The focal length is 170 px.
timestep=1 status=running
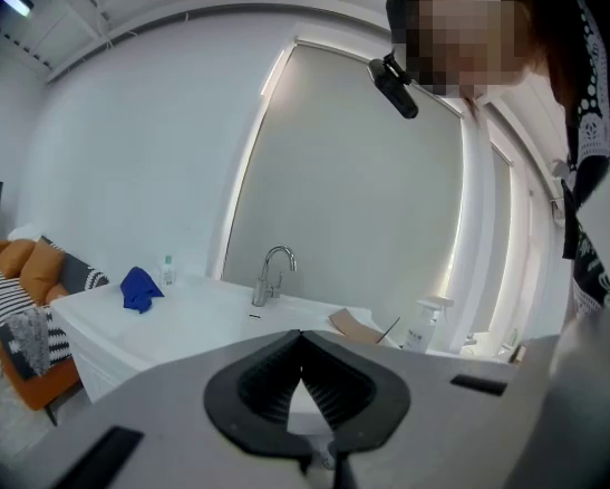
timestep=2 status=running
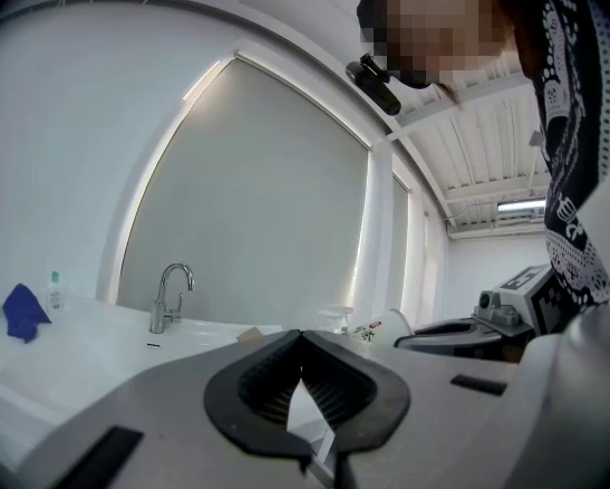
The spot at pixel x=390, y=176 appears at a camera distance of 164 cm.
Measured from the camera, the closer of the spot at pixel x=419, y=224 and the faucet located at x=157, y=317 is the faucet located at x=157, y=317.
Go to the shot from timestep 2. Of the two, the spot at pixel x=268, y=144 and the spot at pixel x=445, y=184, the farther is the spot at pixel x=445, y=184.
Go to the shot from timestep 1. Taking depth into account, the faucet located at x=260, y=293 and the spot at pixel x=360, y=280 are 60 cm apart.
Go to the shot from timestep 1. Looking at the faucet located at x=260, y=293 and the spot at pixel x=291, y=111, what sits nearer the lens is the faucet located at x=260, y=293.
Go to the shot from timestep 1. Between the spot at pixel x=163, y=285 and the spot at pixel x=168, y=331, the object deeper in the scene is the spot at pixel x=163, y=285.
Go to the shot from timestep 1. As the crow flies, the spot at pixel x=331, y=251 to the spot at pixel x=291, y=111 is 88 cm.
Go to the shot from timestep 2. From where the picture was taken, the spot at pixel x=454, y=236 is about 301 cm away.
